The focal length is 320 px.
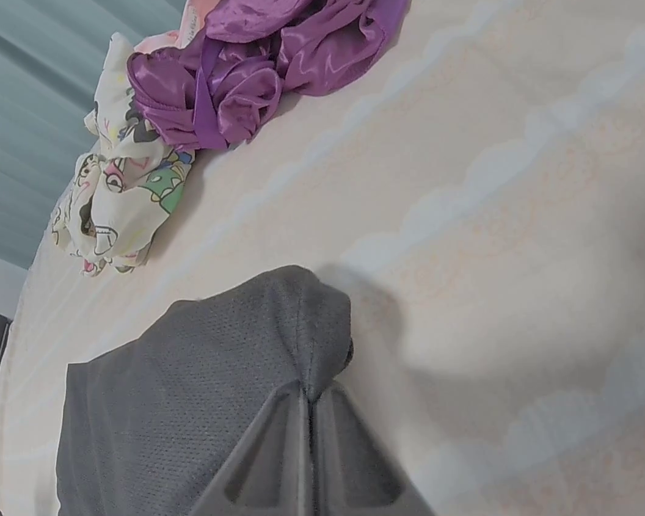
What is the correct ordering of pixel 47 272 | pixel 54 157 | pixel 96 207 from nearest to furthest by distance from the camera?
pixel 96 207 → pixel 47 272 → pixel 54 157

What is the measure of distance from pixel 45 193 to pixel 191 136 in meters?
2.150

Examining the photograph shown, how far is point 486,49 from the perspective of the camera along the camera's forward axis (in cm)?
11.8

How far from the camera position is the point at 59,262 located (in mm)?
575

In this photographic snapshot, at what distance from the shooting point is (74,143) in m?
1.361

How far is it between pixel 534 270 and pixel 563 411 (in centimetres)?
4.0

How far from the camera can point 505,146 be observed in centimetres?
10.2

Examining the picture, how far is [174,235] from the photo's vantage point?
23.2cm

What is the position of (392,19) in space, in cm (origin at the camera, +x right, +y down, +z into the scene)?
(4.5, -14.3, 15.8)

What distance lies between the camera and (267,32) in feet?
0.604

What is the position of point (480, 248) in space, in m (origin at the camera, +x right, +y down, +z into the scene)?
(0.051, -0.002, 0.098)

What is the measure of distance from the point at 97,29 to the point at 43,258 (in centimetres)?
102.1

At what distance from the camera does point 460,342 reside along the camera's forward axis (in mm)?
92

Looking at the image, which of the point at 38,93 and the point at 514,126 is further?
the point at 38,93

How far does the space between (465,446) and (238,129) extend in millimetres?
215

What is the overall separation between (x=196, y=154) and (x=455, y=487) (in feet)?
0.957

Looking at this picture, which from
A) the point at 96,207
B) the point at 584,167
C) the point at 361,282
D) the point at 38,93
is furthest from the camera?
the point at 38,93

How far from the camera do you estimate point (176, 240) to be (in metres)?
0.228

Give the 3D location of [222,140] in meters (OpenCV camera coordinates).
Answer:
(-0.073, -0.086, 0.215)

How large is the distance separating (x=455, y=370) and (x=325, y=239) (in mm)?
75

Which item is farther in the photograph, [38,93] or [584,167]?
[38,93]

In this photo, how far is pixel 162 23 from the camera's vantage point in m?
1.054
